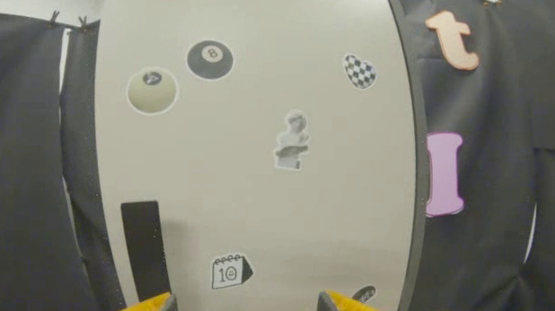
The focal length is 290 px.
Which is the more faraway one, pixel x=18, y=280 or pixel x=66, y=263?
[A] pixel x=66, y=263
[B] pixel x=18, y=280
Answer: [A]
If I'm looking through this camera, how far away is pixel x=100, y=229?
[A] 0.886 metres
[B] 1.506 metres
Answer: [A]
Is pixel x=65, y=76 further away from the camera than pixel x=28, y=301?
[A] Yes
[B] No
Answer: [A]
Range to pixel x=474, y=145?
[A] 1.384 metres
[B] 0.833 metres
[C] 0.501 metres
[D] 0.302 metres
Answer: [B]
Where along the depth axis is pixel x=436, y=52, counting from the camera?
[A] 5.035 metres
[B] 0.844 metres
[C] 2.776 metres
[D] 1.530 metres
Answer: [B]
Please give distance of pixel x=65, y=76 from pixel x=28, y=301.
[A] 1.977 metres
[B] 3.838 metres
[C] 1.018 metres
[D] 0.524 metres
Answer: [C]
